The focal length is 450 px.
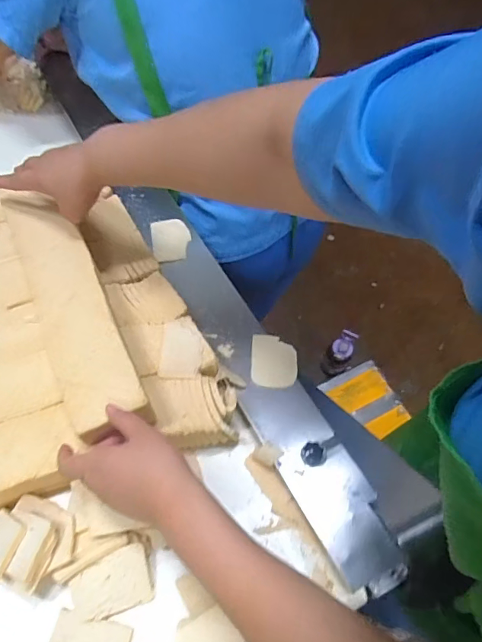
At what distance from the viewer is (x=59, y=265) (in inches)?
21.43

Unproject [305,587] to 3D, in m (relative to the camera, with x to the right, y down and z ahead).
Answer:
(0.049, 0.204, 0.312)

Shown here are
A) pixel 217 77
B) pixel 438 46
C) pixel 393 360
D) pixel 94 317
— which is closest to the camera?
pixel 438 46

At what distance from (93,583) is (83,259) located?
1.153 ft

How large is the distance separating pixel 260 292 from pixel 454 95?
2.779 feet

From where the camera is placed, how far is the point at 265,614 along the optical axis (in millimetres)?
288

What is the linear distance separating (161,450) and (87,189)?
287 mm

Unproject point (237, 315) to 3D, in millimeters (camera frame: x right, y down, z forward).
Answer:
(-7, 1, 632)

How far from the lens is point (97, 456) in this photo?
37.3 cm

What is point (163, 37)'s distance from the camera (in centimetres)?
63.0

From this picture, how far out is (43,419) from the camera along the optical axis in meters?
0.469

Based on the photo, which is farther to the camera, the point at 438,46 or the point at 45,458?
the point at 45,458

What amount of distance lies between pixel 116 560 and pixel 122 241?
1.327 ft

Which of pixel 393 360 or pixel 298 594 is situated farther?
pixel 393 360

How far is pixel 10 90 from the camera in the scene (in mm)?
867

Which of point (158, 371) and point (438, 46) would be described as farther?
point (158, 371)

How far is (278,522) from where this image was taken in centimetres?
45.7

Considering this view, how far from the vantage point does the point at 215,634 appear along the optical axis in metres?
0.380

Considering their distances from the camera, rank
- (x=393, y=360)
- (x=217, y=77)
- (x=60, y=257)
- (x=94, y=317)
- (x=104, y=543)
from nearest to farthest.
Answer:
1. (x=104, y=543)
2. (x=94, y=317)
3. (x=60, y=257)
4. (x=217, y=77)
5. (x=393, y=360)

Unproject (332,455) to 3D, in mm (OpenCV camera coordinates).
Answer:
(103, 159, 495)

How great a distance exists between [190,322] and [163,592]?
0.997ft

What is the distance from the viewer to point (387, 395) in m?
1.388

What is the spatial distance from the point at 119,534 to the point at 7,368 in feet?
0.763
